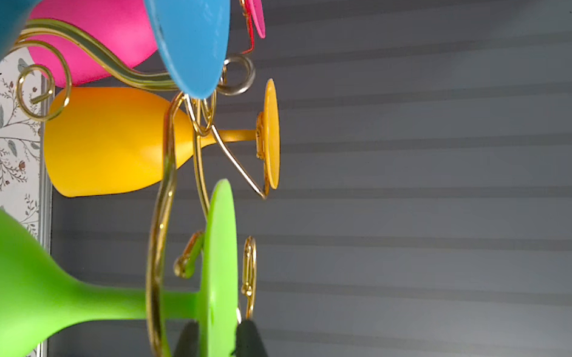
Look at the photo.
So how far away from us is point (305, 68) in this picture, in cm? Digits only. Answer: 56.1
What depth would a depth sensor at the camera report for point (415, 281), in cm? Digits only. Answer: 56.1
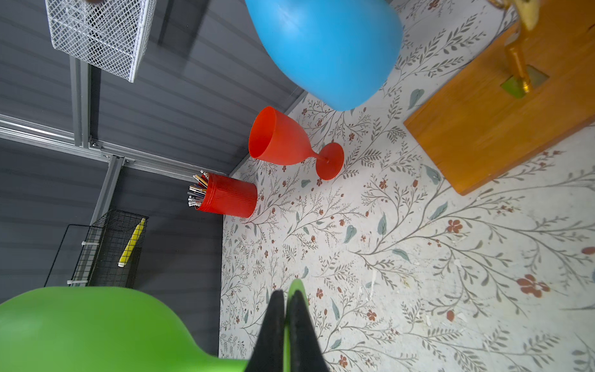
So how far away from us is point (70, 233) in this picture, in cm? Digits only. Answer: 55.8
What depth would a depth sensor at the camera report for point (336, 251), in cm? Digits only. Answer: 39.4
